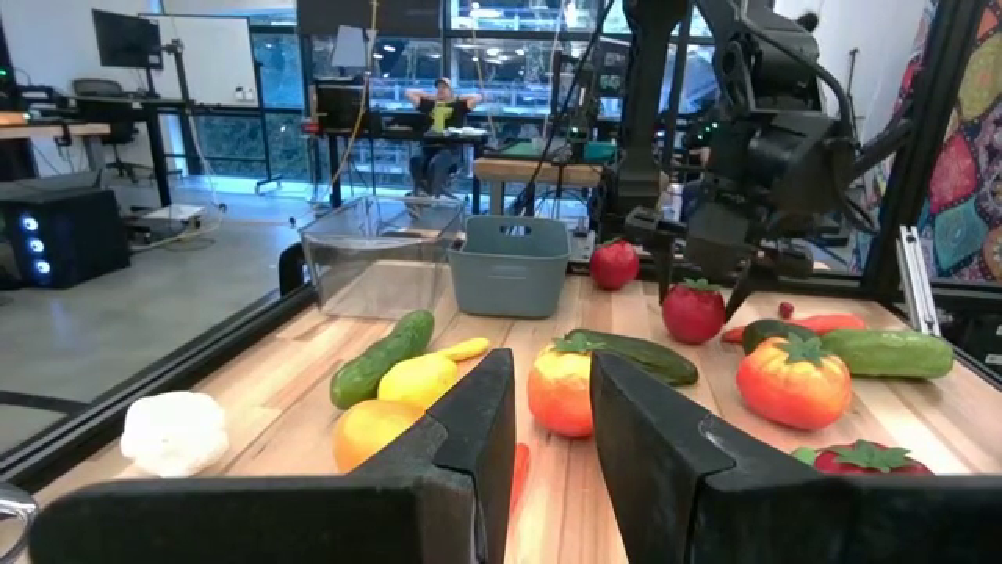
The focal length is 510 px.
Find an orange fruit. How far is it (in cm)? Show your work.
Pixel: (378, 420)
Opposite edges: (334, 452), (400, 402)
Span in the image = √((400 - 334)² + (452 - 402)²) = 83 px
Actual span ≈ 5.1 cm
Distance = focal length · actual span / span in the image = 510 · 5.1 / 83 = 31.3 cm
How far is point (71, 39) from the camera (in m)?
3.62
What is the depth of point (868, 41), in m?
4.24
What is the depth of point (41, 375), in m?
1.99
